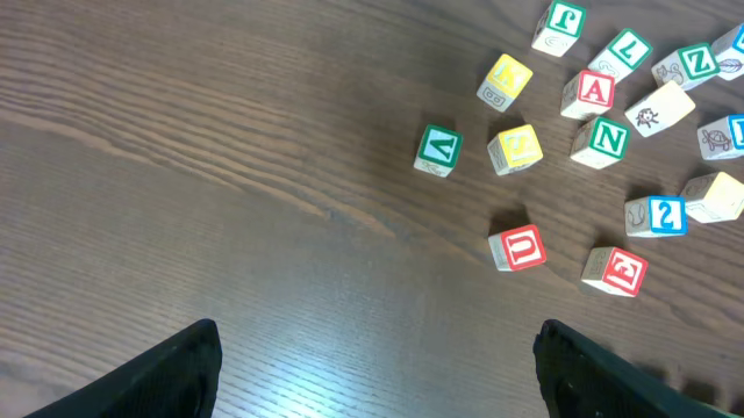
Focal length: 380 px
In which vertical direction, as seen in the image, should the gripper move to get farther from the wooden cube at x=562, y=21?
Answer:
down
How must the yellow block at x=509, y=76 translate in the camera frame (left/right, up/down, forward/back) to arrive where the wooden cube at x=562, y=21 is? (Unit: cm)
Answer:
4.9 right, then 5.1 up, then 1.0 forward
